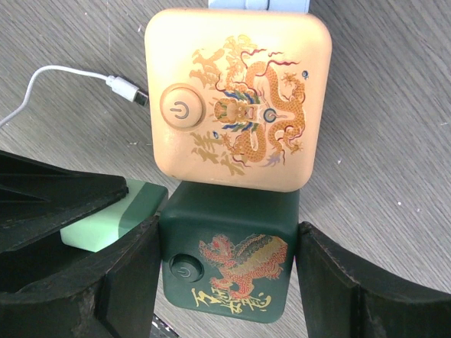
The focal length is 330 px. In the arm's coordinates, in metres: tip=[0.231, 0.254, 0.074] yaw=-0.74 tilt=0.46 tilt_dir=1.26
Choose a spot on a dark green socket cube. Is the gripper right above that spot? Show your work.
Dark green socket cube: pixel (229, 275)
Where the gripper would land: (230, 227)
Error right in the image ≈ 0.004 m
Error up in the image ≈ -0.012 m
Image right, in the arm's axes = (cos(yaw), sin(yaw)) = (cos(-0.74), sin(-0.74)) = (0.738, -0.674)
Image up, in the arm's axes = (-sin(yaw), cos(yaw)) = (0.674, 0.738)
Move = error right × image right + error up × image up = 0.004 × (0.738, -0.674) + (-0.012) × (0.674, 0.738) = (-0.005, -0.012) m
New position = tip + move = (0.231, 0.254) + (-0.005, -0.012) = (0.226, 0.242) m
Distance to move = √((-0.005)² + (-0.012)²) = 0.013 m
Lined up (within 0.02 m)? 0.013 < 0.02, so yes
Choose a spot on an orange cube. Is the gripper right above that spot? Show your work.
Orange cube: pixel (238, 99)
Where the gripper would land: (230, 227)
Error right in the image ≈ 0.008 m
Error up in the image ≈ 0.062 m
Image right, in the arm's axes = (cos(yaw), sin(yaw)) = (cos(-0.74), sin(-0.74)) = (0.738, -0.674)
Image up, in the arm's axes = (-sin(yaw), cos(yaw)) = (0.674, 0.738)
Move = error right × image right + error up × image up = 0.008 × (0.738, -0.674) + 0.062 × (0.674, 0.738) = (0.048, 0.040) m
New position = tip + move = (0.231, 0.254) + (0.048, 0.040) = (0.279, 0.294) m
Distance to move = √(0.048² + 0.040²) = 0.062 m
Lined up (within 0.02 m)? 0.062 ≥ 0.02, so no
